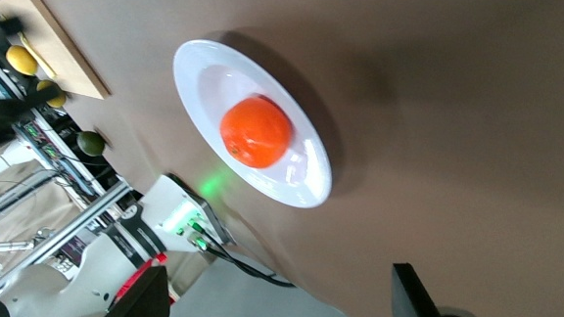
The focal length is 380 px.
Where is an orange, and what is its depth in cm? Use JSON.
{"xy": [257, 129], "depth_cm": 36.6}
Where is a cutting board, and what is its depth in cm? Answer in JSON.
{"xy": [56, 52], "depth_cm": 78.7}
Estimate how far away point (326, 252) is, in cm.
56.8
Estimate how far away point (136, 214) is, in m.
0.808
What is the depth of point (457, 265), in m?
0.371
